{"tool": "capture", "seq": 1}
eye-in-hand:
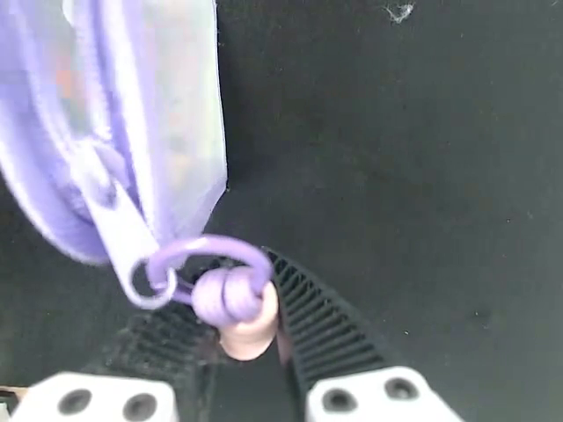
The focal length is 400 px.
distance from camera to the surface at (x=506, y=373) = 13.6 in
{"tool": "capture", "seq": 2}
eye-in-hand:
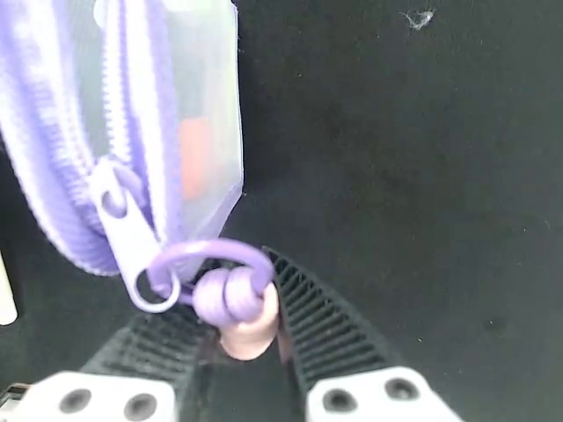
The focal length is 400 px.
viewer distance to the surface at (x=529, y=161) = 12.9 in
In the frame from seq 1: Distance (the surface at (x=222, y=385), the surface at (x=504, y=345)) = 9.5 in
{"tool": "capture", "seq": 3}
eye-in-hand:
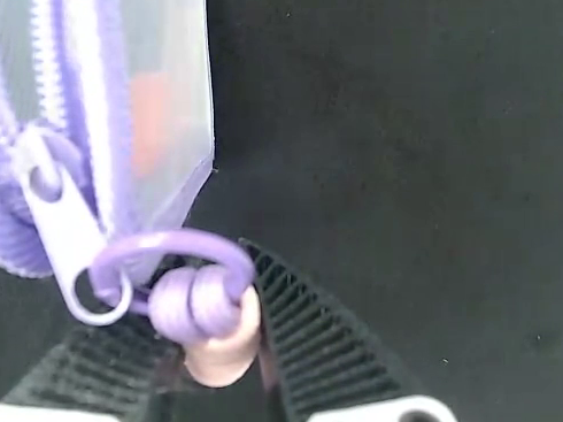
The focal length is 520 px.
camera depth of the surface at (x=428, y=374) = 12.9 in
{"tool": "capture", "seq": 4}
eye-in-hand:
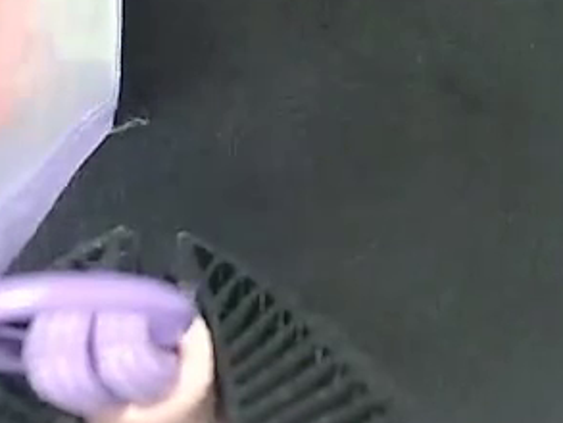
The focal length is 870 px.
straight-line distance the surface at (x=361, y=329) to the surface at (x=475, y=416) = 2.2 in
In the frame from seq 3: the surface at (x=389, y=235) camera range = 12.2 in
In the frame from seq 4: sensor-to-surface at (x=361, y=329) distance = 12.2 in
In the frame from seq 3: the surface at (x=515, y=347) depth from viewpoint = 13.4 in
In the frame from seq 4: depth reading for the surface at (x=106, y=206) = 11.0 in
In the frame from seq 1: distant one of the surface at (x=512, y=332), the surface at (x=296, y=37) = the surface at (x=512, y=332)
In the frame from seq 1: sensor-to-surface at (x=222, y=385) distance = 11.4 in
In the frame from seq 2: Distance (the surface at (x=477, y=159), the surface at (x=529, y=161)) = 1.9 in
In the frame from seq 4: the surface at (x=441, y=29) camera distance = 12.0 in
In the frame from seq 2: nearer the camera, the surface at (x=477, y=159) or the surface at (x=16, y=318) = the surface at (x=16, y=318)
